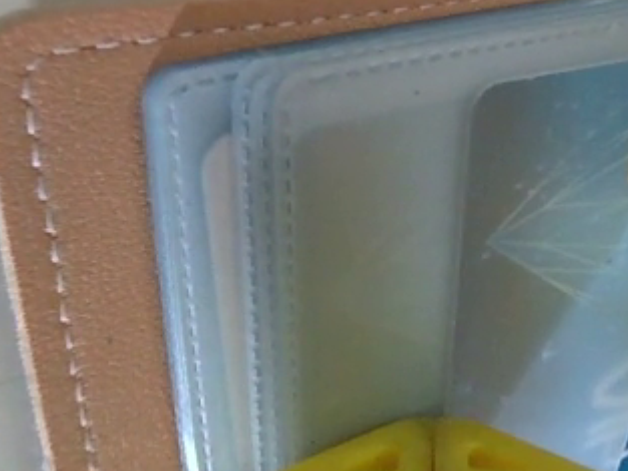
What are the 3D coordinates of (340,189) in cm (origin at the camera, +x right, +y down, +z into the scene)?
(0.3, -0.4, 7.5)

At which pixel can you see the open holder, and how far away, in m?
(79,289), 0.075 m

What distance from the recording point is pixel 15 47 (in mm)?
63

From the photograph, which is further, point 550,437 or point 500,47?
point 550,437

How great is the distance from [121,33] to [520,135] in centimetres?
4.1

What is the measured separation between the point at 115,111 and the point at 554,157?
4.6 centimetres

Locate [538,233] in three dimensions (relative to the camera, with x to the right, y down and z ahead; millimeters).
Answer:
(26, 0, 88)

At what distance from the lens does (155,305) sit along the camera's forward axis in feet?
0.256

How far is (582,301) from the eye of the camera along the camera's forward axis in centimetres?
9.7

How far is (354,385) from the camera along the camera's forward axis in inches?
3.43

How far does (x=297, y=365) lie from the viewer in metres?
0.083

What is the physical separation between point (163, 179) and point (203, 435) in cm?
3.0

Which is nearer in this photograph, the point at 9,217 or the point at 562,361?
the point at 9,217

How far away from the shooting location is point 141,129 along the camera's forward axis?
70 millimetres

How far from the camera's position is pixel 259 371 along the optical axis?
0.270 ft

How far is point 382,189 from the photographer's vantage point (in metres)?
0.077

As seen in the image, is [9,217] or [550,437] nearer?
[9,217]

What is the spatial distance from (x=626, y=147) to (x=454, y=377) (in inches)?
1.34
